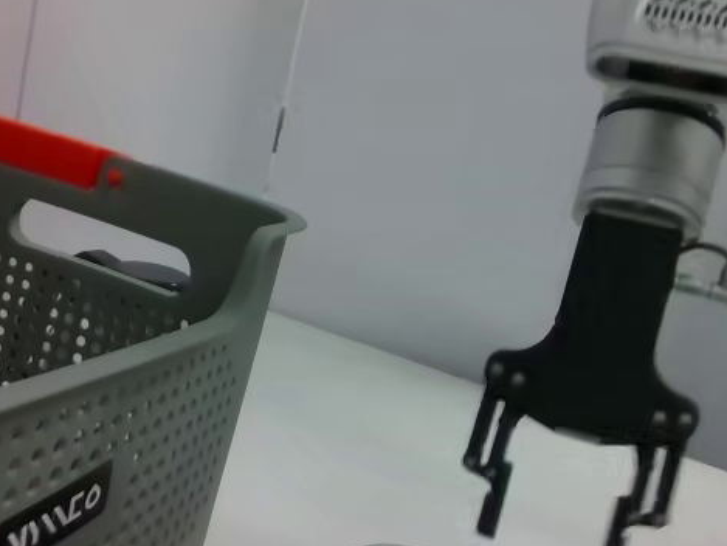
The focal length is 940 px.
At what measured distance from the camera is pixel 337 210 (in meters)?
0.965

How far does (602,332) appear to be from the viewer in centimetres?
40.7

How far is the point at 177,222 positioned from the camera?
1.606ft

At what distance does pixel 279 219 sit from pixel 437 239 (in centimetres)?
49.0

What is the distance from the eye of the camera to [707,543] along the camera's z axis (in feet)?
2.244

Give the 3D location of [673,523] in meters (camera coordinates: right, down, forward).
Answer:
(0.230, 0.186, 0.704)

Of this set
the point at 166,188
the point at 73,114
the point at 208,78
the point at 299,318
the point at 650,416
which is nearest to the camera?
the point at 650,416

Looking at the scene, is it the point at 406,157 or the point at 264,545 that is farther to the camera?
the point at 406,157

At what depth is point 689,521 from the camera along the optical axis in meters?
0.715

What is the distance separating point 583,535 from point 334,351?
1.116 ft

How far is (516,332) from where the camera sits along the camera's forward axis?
0.928 meters

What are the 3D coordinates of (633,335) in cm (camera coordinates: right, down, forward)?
(11.4, 2.7, 40.3)

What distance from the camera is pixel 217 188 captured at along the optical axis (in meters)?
0.482

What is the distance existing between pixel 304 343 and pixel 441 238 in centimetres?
17.0

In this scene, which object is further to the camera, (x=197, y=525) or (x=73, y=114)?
(x=73, y=114)

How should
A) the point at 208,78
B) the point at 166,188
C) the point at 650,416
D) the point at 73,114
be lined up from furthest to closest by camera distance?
the point at 208,78 → the point at 73,114 → the point at 166,188 → the point at 650,416

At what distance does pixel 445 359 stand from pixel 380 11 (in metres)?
0.347

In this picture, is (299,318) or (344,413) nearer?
(344,413)

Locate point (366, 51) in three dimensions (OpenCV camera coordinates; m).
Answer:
(0.003, -0.215, 0.932)

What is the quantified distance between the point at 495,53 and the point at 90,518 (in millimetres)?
668

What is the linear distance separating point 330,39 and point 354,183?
14.2cm

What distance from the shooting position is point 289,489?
606mm

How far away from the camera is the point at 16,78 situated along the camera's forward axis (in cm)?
60.6
